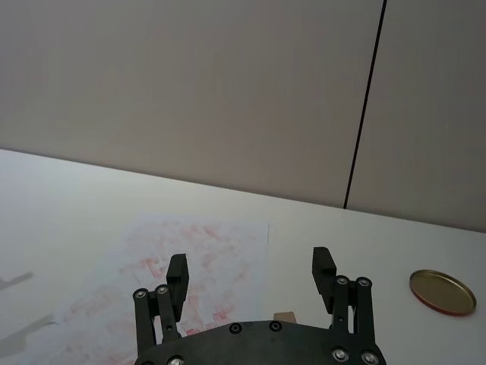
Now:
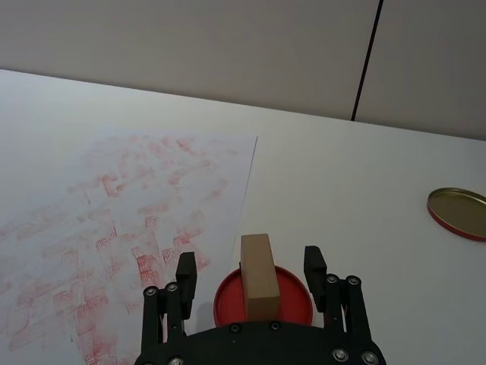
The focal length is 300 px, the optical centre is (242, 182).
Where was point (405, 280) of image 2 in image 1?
[397, 349]
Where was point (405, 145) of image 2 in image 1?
[390, 232]
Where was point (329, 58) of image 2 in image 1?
[325, 162]
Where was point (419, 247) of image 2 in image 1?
[407, 321]
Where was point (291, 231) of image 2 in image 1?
[306, 308]
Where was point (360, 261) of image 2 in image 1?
hidden
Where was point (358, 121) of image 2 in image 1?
[349, 209]
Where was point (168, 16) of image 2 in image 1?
[196, 125]
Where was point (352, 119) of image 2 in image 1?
[344, 206]
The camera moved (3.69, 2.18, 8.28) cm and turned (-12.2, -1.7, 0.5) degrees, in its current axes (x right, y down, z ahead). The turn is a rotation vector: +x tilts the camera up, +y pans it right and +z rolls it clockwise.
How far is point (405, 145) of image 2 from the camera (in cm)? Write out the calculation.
Same point in image 1: (390, 232)
Lens distortion: small
With the camera's turn undone = (390, 232) rotated by (12.2, 1.7, -0.5) degrees = (400, 167)
Disparity in y = 167 − 145 = 22 px
Pixels from centre = 167 − 182 = -15 px
Depth = (focal length × move down − pixels from centre × move ahead) / disparity = (300 × 2.18 − (-15) × 8.28) / 22 = (654 − (-124.2)) / 22 = 778.2 / 22 = 35.4 cm
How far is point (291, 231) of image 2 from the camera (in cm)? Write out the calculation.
Same point in image 1: (306, 308)
Lens distortion: small
With the camera's turn undone = (306, 308) rotated by (12.2, 1.7, -0.5) degrees = (312, 238)
Disparity in x = 312 − 291 = 21 px
Pixels from centre = 312 − 242 = 70 px
Depth = (focal length × move right − pixels from centre × move ahead) / disparity = (300 × 3.69 − 70 × 8.28) / 21 = (1107 − 579.6) / 21 = 527.4 / 21 = 25.1 cm
